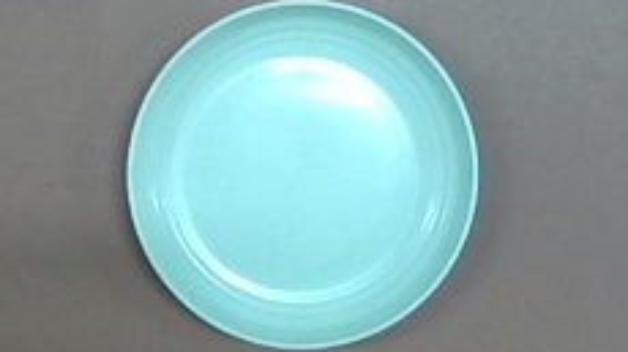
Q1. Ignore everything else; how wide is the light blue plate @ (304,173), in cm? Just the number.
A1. 19.6

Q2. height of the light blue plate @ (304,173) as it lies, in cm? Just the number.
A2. 1.8

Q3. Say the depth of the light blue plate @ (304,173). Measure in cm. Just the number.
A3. 60.9

